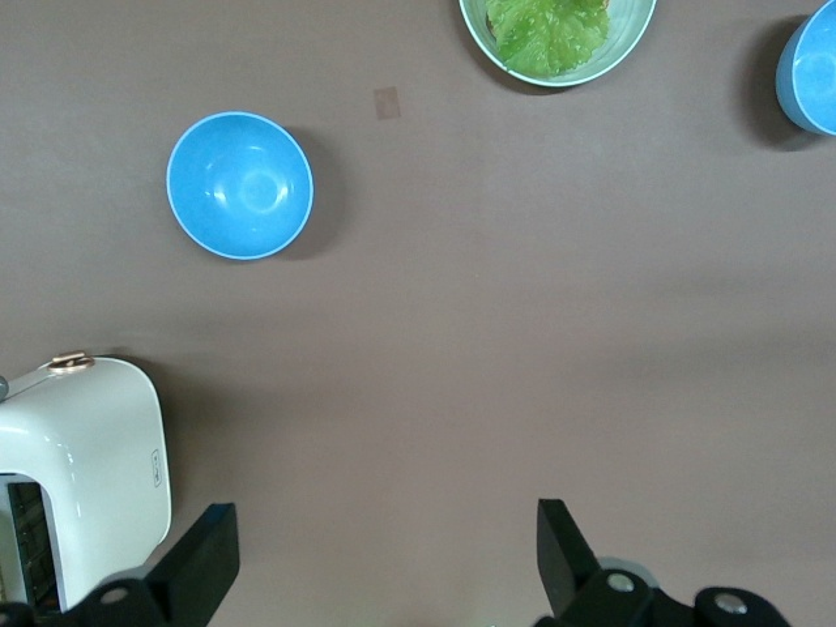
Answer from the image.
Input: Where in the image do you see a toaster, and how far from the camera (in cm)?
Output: x=79, y=470, 41.8 cm
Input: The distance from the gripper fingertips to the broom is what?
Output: Broom not visible
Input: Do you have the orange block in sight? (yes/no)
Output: No
